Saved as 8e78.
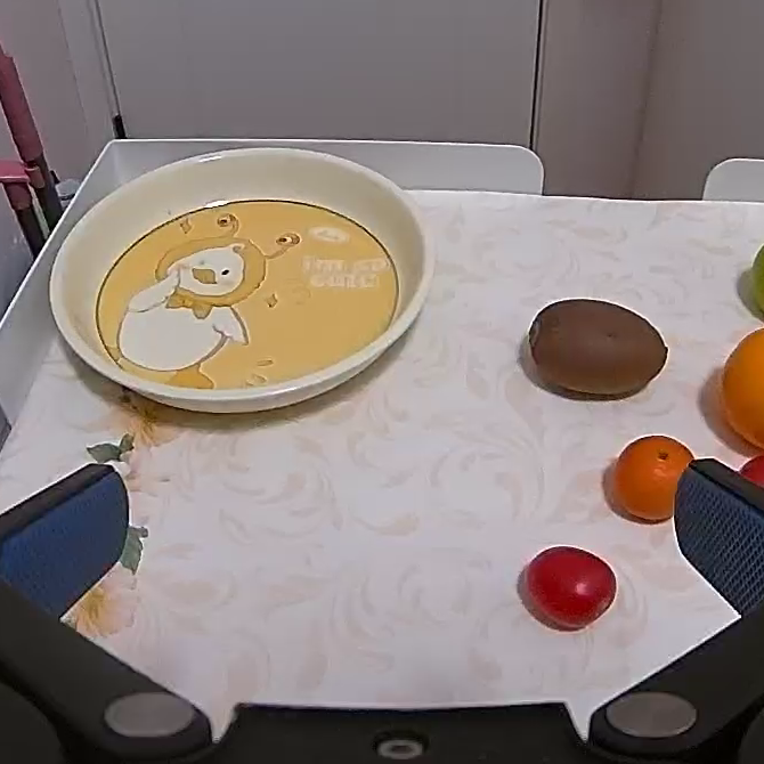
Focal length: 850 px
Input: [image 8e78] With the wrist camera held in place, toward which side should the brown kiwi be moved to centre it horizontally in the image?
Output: left
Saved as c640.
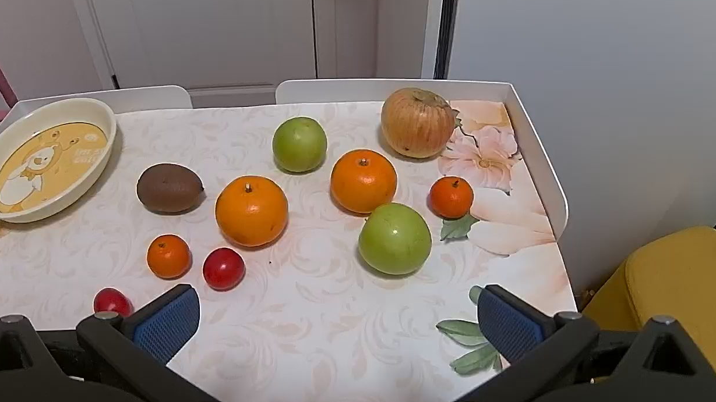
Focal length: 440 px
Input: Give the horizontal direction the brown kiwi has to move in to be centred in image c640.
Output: right
